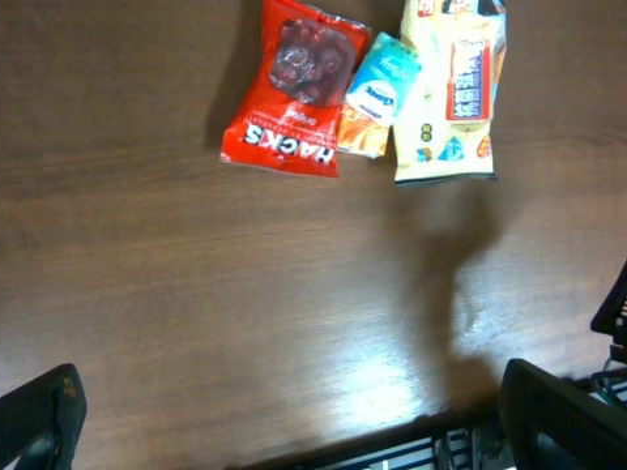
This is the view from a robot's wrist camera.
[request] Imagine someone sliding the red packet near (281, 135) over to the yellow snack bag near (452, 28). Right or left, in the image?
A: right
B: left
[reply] A
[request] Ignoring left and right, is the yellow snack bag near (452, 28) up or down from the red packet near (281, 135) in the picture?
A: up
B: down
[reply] A
